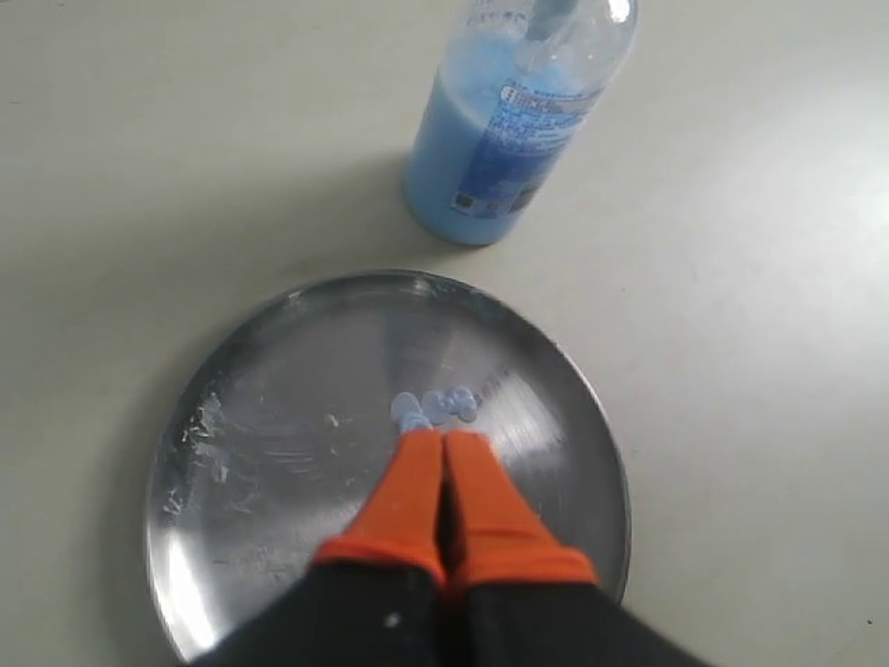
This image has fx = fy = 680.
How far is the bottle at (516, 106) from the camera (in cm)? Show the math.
Physical size ~ 8.0 cm
Edge pixels: (439, 65), (573, 137)
Apparent size = sqrt((573 - 439)**2 + (137 - 65)**2) = 152 px
Distance from the camera = focal length * physical size / apparent size = 680 * 8.0 / 152 = 35.8 cm
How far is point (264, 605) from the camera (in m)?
0.339
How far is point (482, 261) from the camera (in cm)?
45.6
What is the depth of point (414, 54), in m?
0.520
